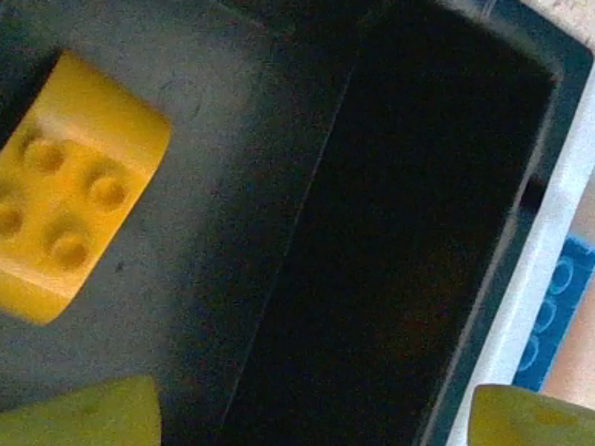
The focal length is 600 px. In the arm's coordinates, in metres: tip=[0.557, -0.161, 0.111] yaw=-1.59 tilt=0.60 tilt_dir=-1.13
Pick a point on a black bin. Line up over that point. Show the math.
Black bin: at (414, 181)
Spot straight below the gripper: (148, 254)
Gap right in the picture: about 0.056 m
Gap up in the picture: about 0.023 m
Picture right, in the arm's axes = (cos(yaw), sin(yaw)) = (cos(-1.59), sin(-1.59)) = (-0.019, -1.000)
Picture up, in the arm's axes = (-sin(yaw), cos(yaw)) = (1.000, -0.019)
Move = gap right * picture right + gap up * picture up = 0.056 * (-0.019, -1.000) + 0.023 * (1.000, -0.019) = (0.022, -0.056) m
New position = tip + move = (0.557, -0.161) + (0.022, -0.056) = (0.579, -0.217) m
Distance to move = sqrt(0.022^2 + (-0.056)^2) = 0.060 m
Lined up already (within 0.02 m)? 0.060 >= 0.02, so no
